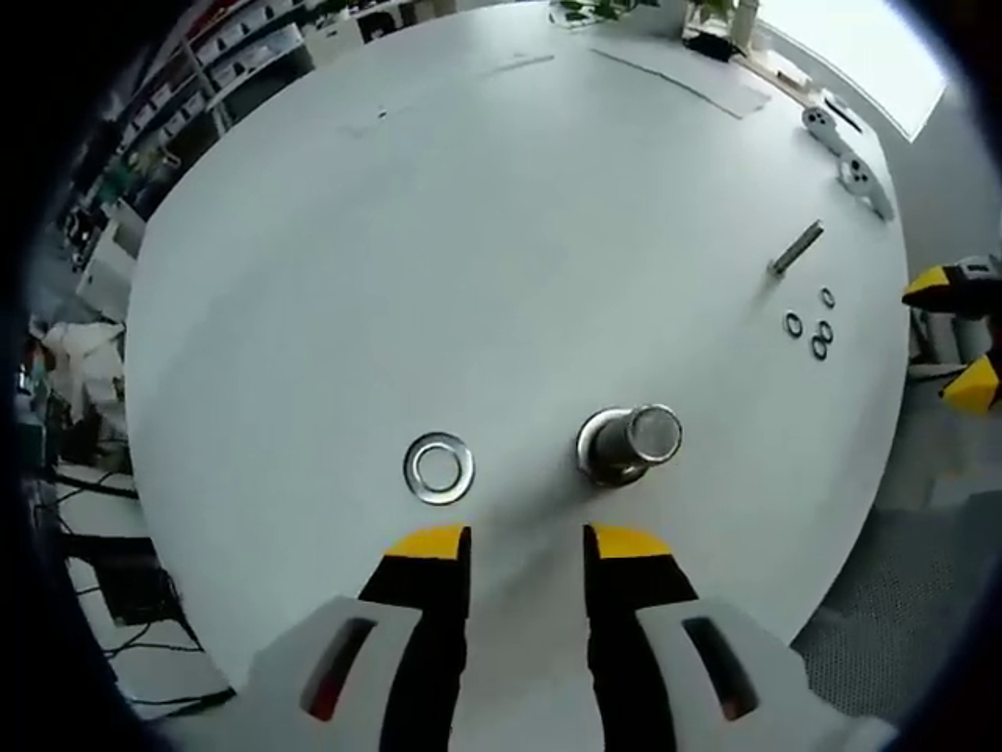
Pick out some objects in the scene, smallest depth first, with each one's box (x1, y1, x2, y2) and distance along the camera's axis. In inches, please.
- metal bolt: [578, 404, 683, 486], 4.1 in
- metal washer: [402, 432, 474, 506], 6.4 in
- small black ring: [784, 310, 803, 338], 6.8 in

